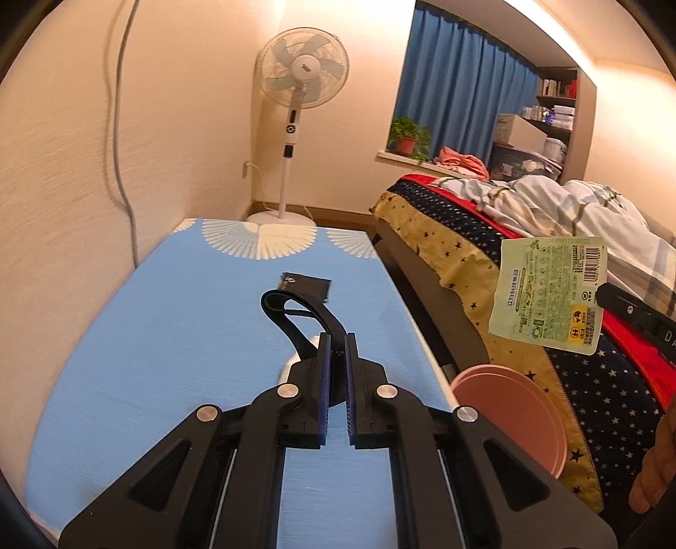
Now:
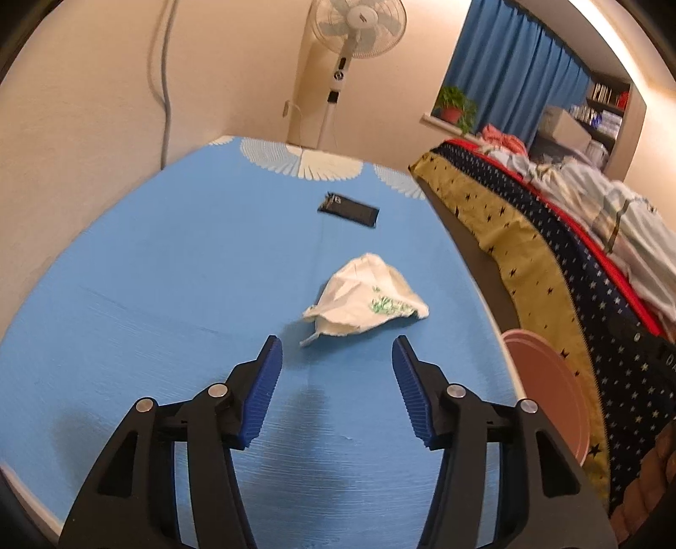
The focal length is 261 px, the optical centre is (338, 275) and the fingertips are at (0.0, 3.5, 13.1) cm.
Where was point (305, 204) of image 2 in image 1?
[263, 287]
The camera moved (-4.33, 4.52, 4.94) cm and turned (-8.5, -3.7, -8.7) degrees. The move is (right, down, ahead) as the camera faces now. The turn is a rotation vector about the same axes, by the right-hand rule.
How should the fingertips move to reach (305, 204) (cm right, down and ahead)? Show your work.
Match in image 1: (263, 287)
Lens distortion: too large to triangulate
Depth by eye ≈ 35.1 cm
Right of the camera ≈ -4.5 cm
Down from the camera ≈ -9.9 cm
From the fingertips = (right, down, depth) - fingertips = (-4.5, -9.9, 35.1) - (0.0, 3.5, 13.1) = (-4.5, -13.4, 22.0) cm
Between the fingers? no
